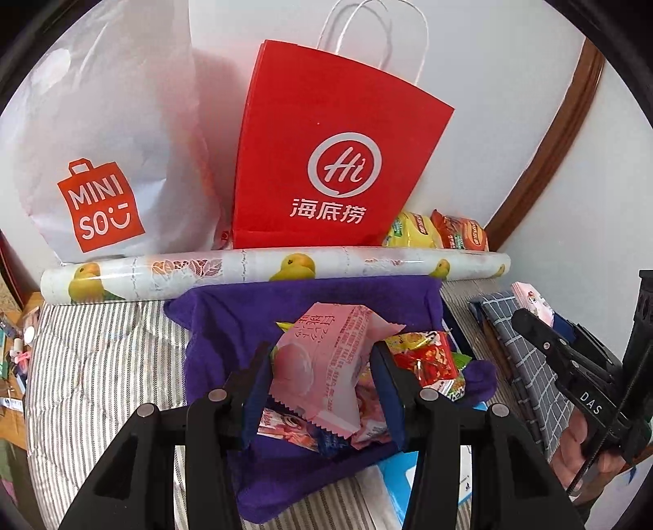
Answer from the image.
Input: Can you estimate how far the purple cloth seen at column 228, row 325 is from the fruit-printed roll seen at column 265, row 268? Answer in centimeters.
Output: Between the fruit-printed roll seen at column 265, row 268 and the purple cloth seen at column 228, row 325, the distance is 7.3 centimeters.
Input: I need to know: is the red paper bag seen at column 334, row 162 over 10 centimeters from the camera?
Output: yes
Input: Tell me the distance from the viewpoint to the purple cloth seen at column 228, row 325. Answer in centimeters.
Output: The camera sees the purple cloth seen at column 228, row 325 at a depth of 24.5 centimeters.
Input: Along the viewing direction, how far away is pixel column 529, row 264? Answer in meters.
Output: Pixel column 529, row 264 appears at a camera distance of 0.529 meters.
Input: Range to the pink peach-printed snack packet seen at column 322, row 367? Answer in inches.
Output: The camera is separated from the pink peach-printed snack packet seen at column 322, row 367 by 3.9 inches.
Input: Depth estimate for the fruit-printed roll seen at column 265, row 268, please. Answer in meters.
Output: The camera is separated from the fruit-printed roll seen at column 265, row 268 by 0.263 meters.
